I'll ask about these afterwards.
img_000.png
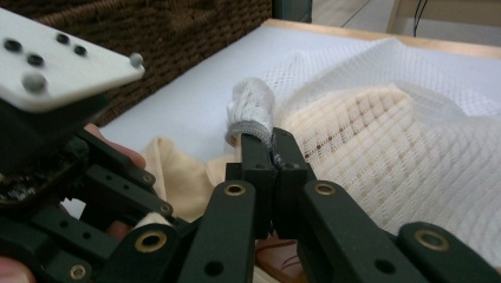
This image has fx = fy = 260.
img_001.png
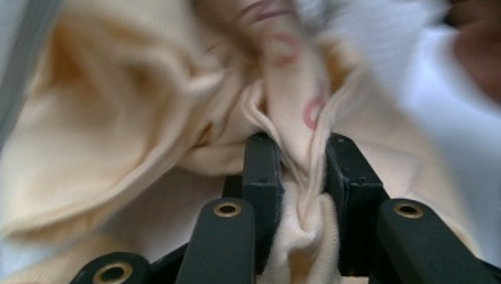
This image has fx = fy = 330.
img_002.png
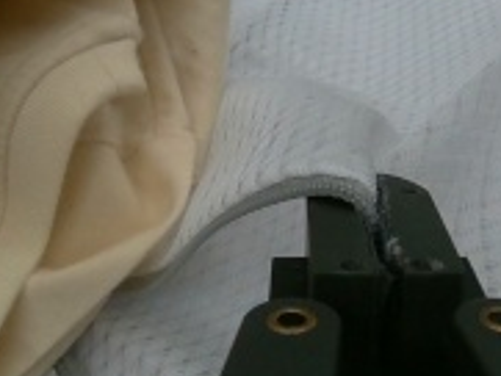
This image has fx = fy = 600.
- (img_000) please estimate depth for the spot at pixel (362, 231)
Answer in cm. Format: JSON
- {"answer_cm": 5.6}
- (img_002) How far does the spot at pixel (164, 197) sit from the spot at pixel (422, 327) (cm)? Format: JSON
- {"answer_cm": 8.1}
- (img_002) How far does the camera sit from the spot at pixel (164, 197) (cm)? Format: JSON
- {"answer_cm": 14.3}
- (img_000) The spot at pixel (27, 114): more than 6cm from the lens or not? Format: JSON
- {"answer": true}
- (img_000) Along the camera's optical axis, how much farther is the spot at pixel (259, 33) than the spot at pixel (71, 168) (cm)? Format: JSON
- {"answer_cm": 32.6}
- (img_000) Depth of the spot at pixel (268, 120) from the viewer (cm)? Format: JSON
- {"answer_cm": 12.0}
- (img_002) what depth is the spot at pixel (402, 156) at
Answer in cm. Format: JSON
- {"answer_cm": 19.3}
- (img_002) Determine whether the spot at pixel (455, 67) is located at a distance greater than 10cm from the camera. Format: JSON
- {"answer": true}
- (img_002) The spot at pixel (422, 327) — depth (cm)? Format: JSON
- {"answer_cm": 7.5}
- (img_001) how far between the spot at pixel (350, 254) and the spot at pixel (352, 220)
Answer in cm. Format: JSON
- {"answer_cm": 0.9}
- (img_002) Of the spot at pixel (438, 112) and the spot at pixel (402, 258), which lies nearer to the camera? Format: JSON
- {"answer": "spot at pixel (402, 258)"}
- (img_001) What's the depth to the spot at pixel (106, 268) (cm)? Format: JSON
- {"answer_cm": 6.1}
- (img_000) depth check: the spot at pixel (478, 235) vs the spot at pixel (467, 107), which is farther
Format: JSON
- {"answer": "spot at pixel (467, 107)"}
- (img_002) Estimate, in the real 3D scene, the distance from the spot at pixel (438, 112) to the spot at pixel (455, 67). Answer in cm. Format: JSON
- {"answer_cm": 2.7}
